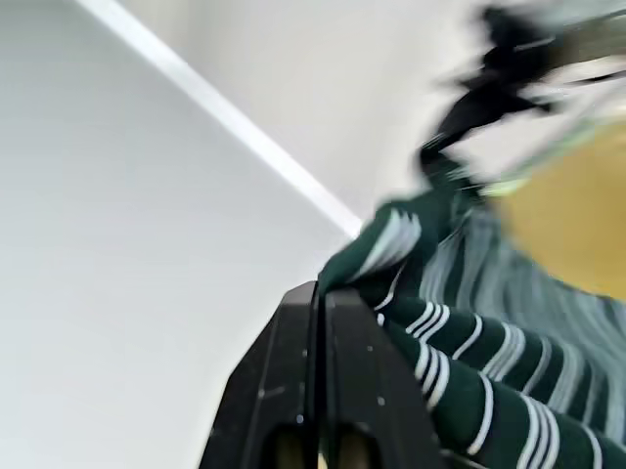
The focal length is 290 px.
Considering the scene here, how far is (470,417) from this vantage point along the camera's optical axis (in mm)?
77

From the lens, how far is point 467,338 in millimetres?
113

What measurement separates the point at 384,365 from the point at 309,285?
34mm

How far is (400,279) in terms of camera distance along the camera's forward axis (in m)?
0.108

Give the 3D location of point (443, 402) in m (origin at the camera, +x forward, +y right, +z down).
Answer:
(0.080, 0.034, 0.040)

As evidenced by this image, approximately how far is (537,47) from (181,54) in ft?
3.566

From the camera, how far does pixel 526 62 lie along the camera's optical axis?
0.271 meters

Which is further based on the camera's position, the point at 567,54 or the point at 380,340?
the point at 567,54

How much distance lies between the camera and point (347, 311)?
0.074 meters

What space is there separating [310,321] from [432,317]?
62 millimetres

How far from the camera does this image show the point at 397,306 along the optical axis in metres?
0.107

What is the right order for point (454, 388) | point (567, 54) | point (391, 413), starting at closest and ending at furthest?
point (391, 413)
point (454, 388)
point (567, 54)

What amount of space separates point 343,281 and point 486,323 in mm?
70

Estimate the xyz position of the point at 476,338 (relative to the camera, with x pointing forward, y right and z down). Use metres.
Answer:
(0.115, 0.061, 0.032)

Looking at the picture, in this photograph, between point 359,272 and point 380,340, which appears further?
point 359,272

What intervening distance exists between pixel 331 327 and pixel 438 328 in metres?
0.061

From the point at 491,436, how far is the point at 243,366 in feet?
0.215

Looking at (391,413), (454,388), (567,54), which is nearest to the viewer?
(391,413)

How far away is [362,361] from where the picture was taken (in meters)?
0.061

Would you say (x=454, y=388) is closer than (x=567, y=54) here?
Yes

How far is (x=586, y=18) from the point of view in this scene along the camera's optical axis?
0.258m

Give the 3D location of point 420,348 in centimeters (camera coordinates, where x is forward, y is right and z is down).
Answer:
(8.8, 3.0, 2.8)

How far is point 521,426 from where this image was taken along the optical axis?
0.256 ft
